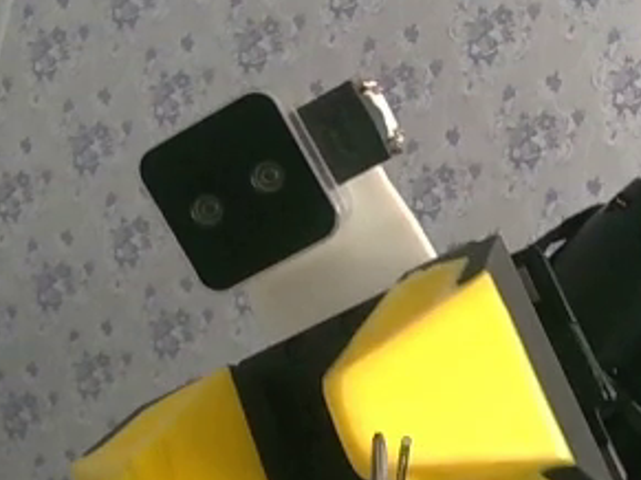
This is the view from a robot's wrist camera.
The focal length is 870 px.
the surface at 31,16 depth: 746 millimeters
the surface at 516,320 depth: 146 millimeters
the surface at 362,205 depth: 217 millimeters
